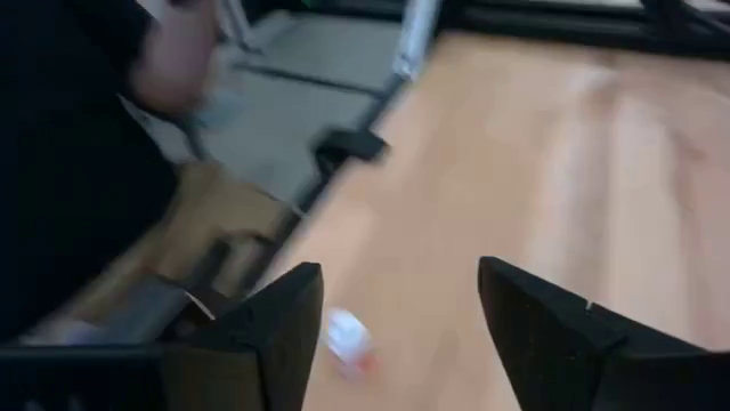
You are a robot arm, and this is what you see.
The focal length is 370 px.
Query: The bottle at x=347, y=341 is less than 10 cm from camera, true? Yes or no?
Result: no
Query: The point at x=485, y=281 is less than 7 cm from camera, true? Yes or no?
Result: no
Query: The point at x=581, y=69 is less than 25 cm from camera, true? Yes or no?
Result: no
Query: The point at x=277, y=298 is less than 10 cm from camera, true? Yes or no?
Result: yes
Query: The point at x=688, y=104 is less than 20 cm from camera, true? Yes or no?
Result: no
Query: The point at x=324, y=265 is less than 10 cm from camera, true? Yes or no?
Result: no
